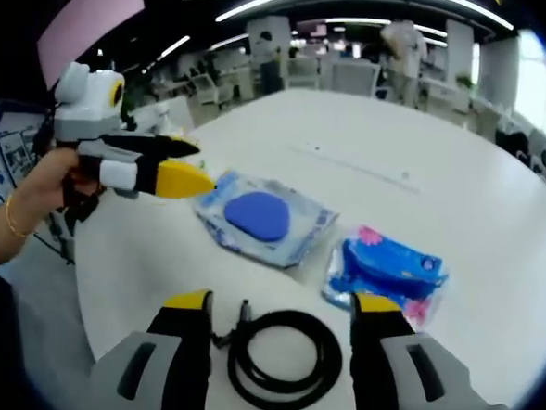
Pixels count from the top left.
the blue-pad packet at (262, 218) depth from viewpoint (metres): 0.27
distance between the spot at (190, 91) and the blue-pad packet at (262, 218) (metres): 5.17
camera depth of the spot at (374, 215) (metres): 0.26
